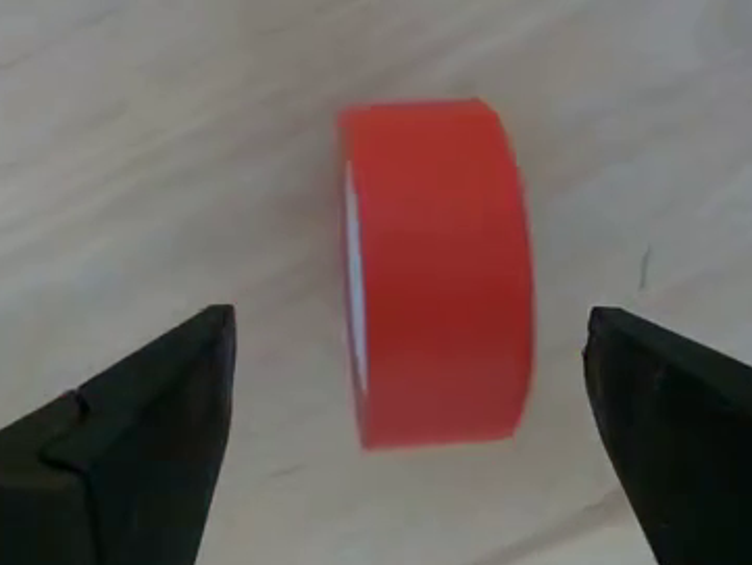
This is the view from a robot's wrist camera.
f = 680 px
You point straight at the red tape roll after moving 3 mm to the right and 15 mm up.
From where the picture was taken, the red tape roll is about 95 mm away.
